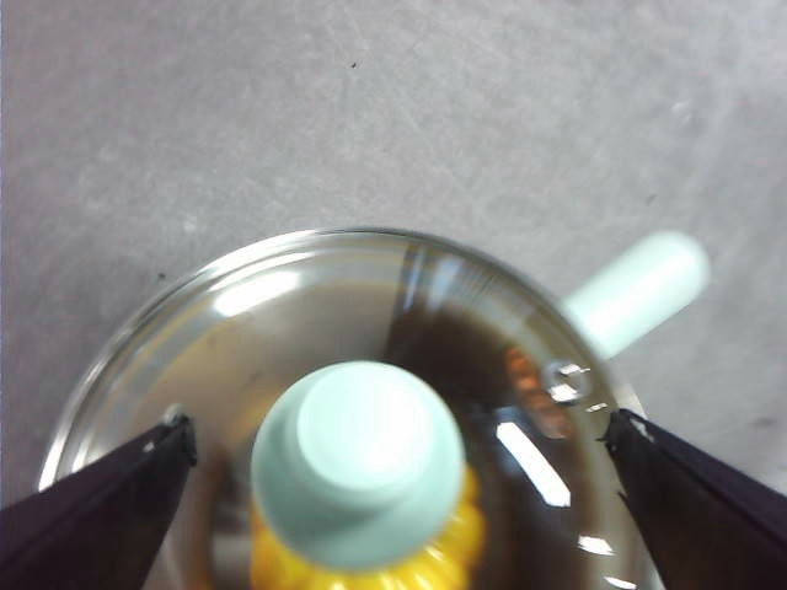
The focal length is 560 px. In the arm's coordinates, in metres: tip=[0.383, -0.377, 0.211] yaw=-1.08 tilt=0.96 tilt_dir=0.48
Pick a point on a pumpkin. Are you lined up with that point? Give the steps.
Pumpkin: at (455, 546)
Going straight down, the gripper lands at: (407, 429)
Offset right in the picture ~ 0.013 m
Offset up in the picture ~ -0.017 m
Picture right, in the arm's axes = (cos(yaw), sin(yaw)) = (cos(-1.08), sin(-1.08)) = (0.471, -0.882)
Picture up, in the arm's axes = (-sin(yaw), cos(yaw)) = (0.882, 0.471)
Move = offset right * picture right + offset up * picture up = 0.013 * (0.471, -0.882) + (-0.017) * (0.882, 0.471) = (-0.009, -0.019) m
Goal = tip + move = (0.383, -0.377) + (-0.009, -0.019) = (0.374, -0.396) m
Distance to move = sqrt((-0.009)**2 + (-0.019)**2) = 0.021 m
Lined up (within 0.02 m)? 0.021 >= 0.02, so no
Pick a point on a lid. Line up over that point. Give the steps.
Lid: at (309, 309)
Going straight down, the gripper lands at: (407, 429)
Offset right in the picture ~ -0.030 m
Offset up in the picture ~ 0.051 m
Picture right, in the arm's axes = (cos(yaw), sin(yaw)) = (cos(-1.08), sin(-1.08)) = (0.471, -0.882)
Picture up, in the arm's axes = (-sin(yaw), cos(yaw)) = (0.882, 0.471)
Move = offset right * picture right + offset up * picture up = -0.030 * (0.471, -0.882) + 0.051 * (0.882, 0.471) = (0.031, 0.050) m
Goal = tip + move = (0.383, -0.377) + (0.031, 0.050) = (0.414, -0.327) m
Distance to move = sqrt(0.031**2 + 0.050**2) = 0.059 m
Lined up before the move (within 0.02 m)? 0.059 >= 0.02, so no
